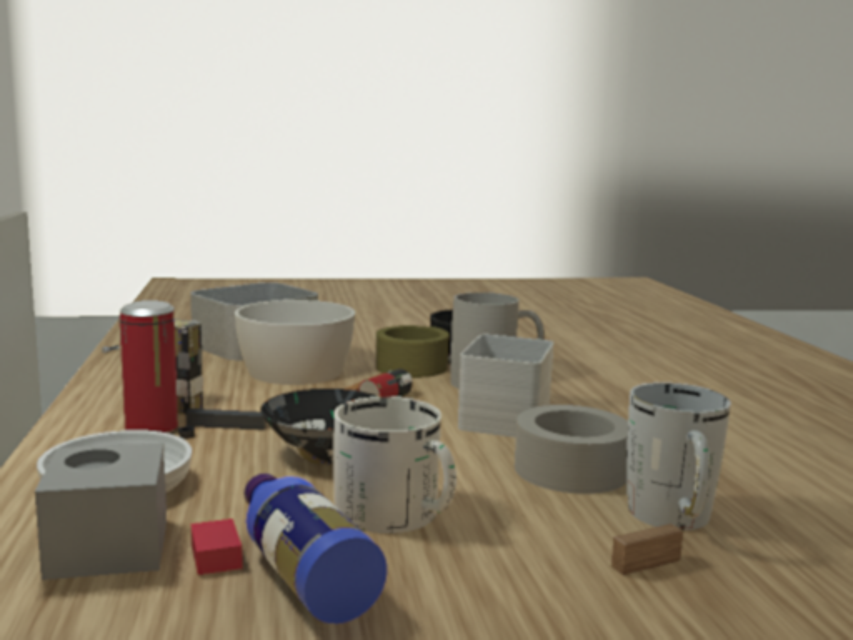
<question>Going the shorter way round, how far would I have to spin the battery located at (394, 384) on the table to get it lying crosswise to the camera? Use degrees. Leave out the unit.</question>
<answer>53</answer>
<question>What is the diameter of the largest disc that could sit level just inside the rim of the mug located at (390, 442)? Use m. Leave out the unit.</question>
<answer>0.08</answer>
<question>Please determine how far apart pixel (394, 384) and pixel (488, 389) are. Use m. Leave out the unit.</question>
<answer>0.14</answer>
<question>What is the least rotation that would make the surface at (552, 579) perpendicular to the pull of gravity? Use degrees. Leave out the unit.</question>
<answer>0</answer>
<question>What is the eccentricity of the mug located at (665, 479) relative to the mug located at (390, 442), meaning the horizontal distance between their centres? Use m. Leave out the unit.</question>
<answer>0.24</answer>
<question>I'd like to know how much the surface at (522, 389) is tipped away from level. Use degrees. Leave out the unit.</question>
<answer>90</answer>
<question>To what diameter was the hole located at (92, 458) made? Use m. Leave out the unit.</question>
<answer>0.04</answer>
